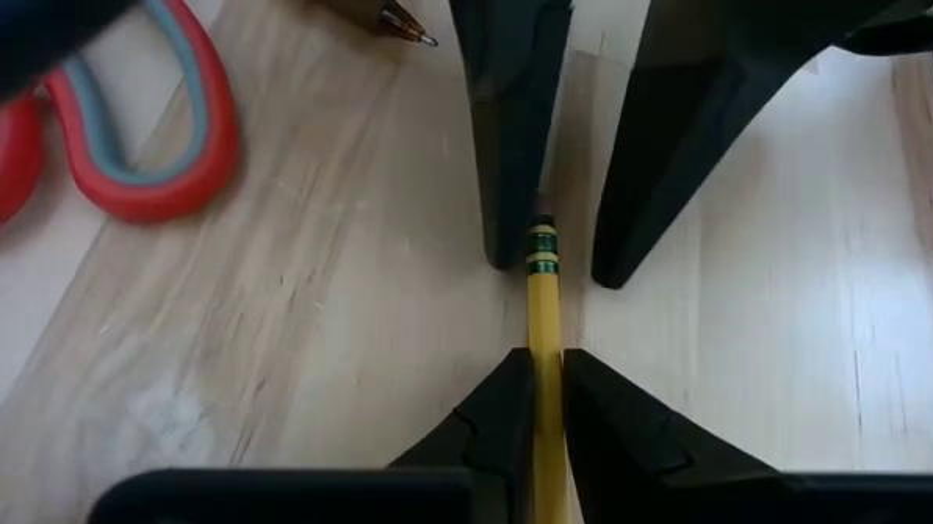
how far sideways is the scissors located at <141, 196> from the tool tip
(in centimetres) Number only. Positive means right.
-8.3
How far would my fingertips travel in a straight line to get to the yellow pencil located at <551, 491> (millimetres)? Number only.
24
